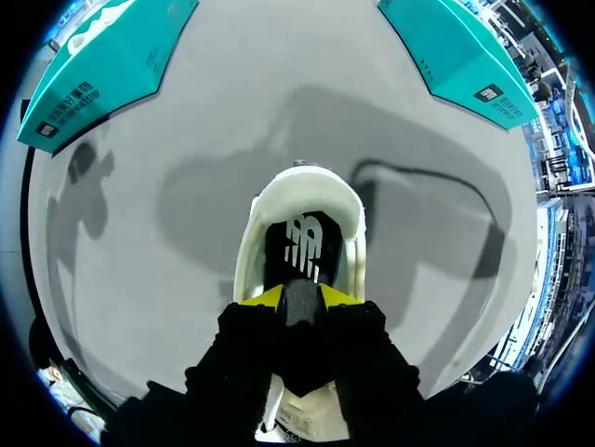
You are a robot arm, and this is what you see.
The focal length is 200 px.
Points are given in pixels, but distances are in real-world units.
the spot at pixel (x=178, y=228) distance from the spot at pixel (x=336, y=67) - 276 millimetres.
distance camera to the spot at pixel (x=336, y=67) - 207 millimetres.
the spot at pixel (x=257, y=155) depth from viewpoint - 191 millimetres.
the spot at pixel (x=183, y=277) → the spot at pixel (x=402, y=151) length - 291 millimetres.
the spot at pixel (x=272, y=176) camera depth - 192 millimetres.
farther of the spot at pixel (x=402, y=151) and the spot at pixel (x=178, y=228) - The spot at pixel (x=402, y=151).
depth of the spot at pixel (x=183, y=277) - 176 millimetres.
